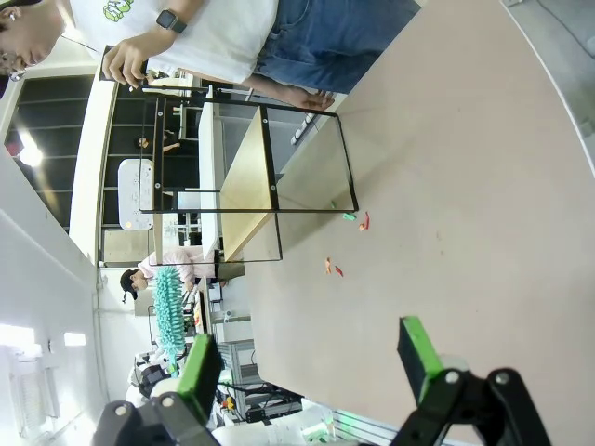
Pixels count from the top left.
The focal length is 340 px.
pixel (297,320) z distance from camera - 33 inches
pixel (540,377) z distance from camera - 10 inches
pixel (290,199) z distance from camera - 34 inches
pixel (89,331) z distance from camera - 172 inches
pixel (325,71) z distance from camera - 30 inches
